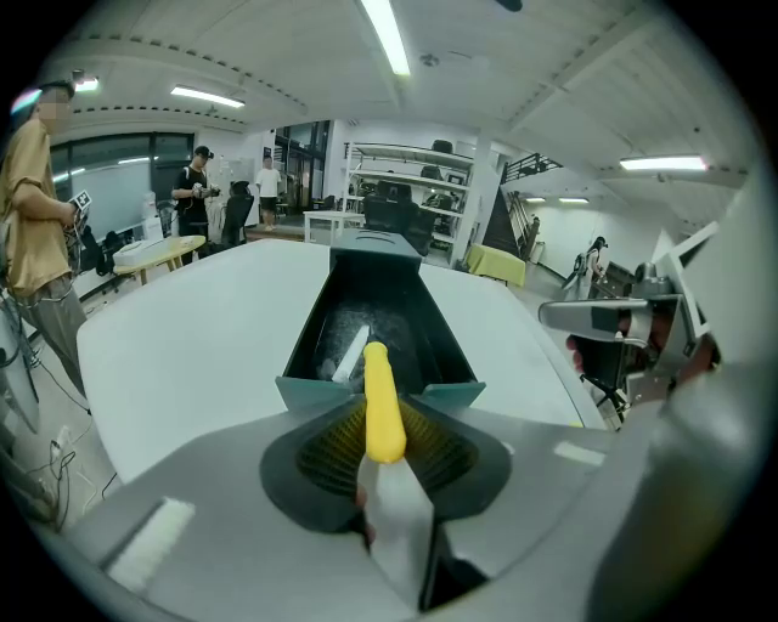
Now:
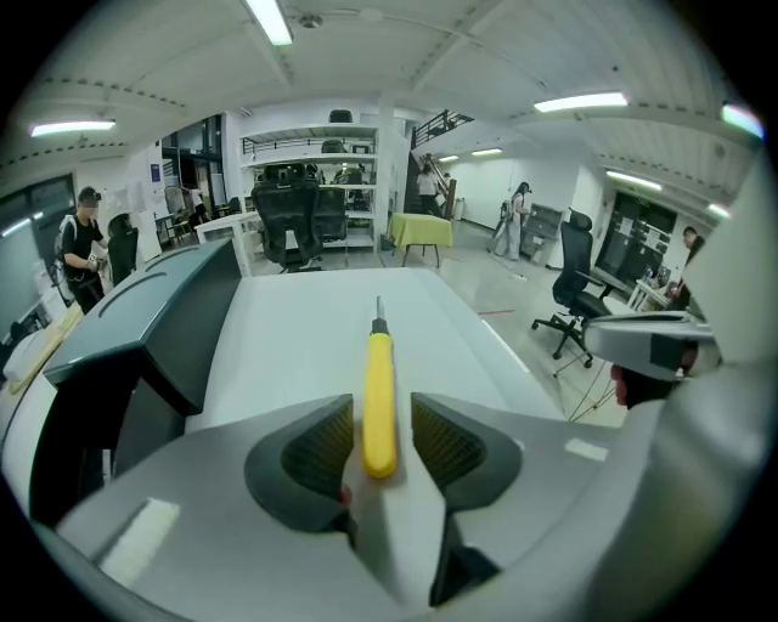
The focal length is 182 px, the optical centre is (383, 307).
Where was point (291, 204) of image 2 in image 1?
[392, 217]
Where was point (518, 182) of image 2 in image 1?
[596, 236]
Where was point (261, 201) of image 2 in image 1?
[369, 208]
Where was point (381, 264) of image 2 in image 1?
hidden
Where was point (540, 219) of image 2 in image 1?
[614, 279]
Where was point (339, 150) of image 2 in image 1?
[436, 176]
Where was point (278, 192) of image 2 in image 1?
[385, 204]
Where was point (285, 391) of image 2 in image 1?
[444, 300]
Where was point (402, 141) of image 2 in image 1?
[494, 175]
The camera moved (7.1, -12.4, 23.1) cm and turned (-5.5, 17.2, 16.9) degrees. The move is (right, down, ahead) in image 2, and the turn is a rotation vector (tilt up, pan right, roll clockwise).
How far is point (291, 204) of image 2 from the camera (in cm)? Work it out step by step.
In image 1: (392, 217)
Lens distortion: too large to triangulate
Depth ≈ 120.1 cm
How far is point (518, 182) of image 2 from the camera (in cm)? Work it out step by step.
In image 1: (596, 236)
Lens distortion: too large to triangulate
Depth ≈ 343.9 cm
